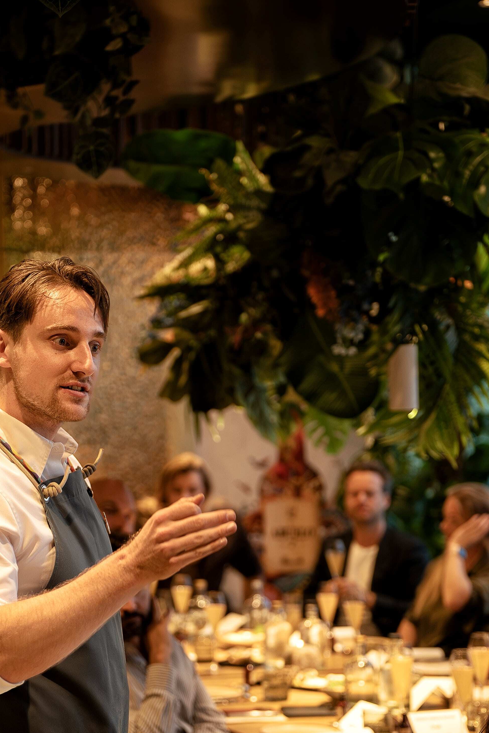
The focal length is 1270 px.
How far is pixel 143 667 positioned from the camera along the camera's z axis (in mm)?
3437

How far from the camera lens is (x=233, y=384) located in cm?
569

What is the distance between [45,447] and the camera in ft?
6.39

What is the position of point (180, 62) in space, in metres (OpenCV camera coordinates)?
(-0.23, -1.09, 4.75)

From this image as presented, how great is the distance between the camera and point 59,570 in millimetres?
1885

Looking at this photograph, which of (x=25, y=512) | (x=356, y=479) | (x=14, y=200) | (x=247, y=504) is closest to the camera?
(x=25, y=512)

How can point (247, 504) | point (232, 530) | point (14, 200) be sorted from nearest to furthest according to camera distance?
point (232, 530) < point (14, 200) < point (247, 504)

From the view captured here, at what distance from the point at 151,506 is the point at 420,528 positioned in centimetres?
190

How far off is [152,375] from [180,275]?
1.76 meters

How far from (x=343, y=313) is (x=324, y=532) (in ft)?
5.65

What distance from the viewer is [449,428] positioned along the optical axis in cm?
529

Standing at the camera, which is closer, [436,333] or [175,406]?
[436,333]

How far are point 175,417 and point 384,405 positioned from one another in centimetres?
261

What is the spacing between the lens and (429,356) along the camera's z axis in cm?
519

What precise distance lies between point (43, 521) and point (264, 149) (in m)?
4.12

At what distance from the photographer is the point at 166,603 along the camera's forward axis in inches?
159

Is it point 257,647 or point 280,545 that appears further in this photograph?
point 280,545

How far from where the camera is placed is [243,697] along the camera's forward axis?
4.13 m

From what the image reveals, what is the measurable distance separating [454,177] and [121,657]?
3.10 m

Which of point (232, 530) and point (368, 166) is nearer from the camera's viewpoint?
point (232, 530)

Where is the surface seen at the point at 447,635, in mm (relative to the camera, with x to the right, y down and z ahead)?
(836, 1101, 5151)

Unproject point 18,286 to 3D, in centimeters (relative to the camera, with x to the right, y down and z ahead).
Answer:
(-35, -12, 196)

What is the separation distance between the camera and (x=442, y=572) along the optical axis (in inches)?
206
